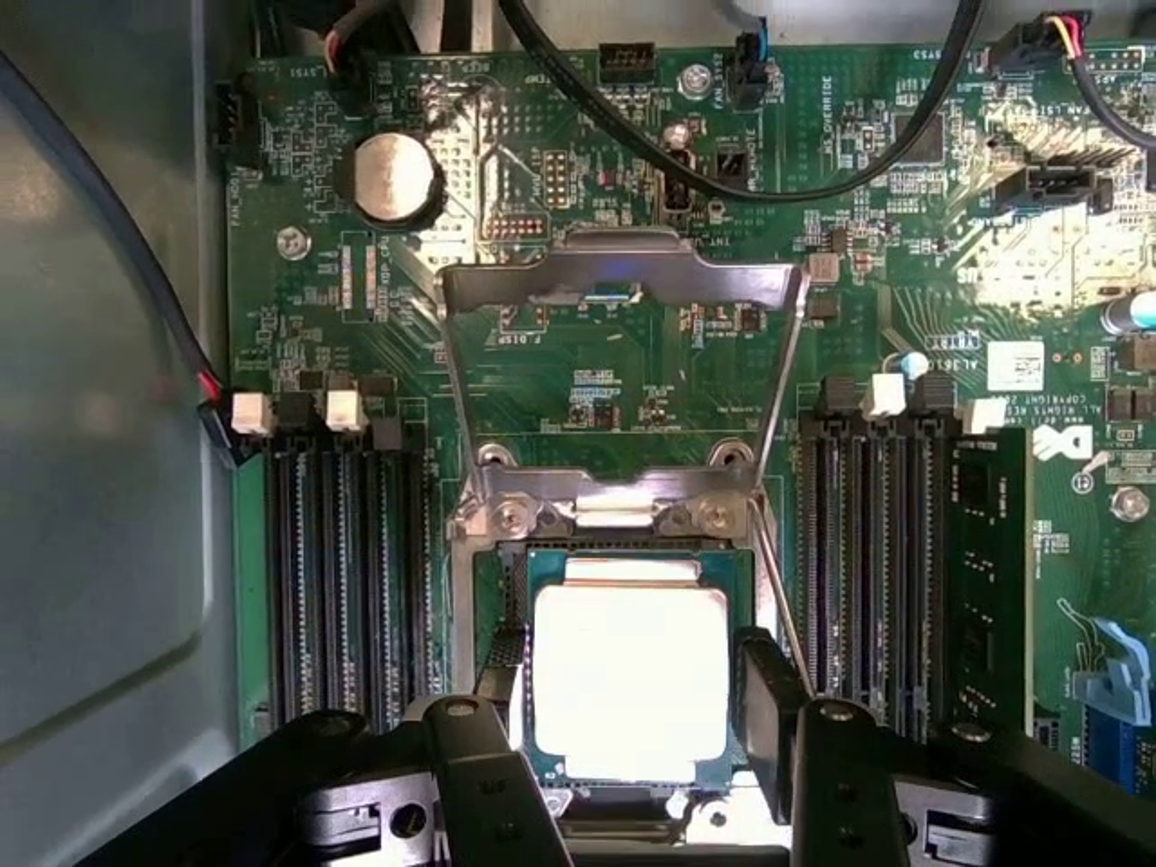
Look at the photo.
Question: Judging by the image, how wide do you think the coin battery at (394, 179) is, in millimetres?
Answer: 23 mm

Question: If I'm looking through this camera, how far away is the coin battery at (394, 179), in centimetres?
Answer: 16.2 cm

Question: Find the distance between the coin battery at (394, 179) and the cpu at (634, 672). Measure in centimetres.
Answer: 12.0 cm

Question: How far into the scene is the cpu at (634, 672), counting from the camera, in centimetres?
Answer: 13.7 cm

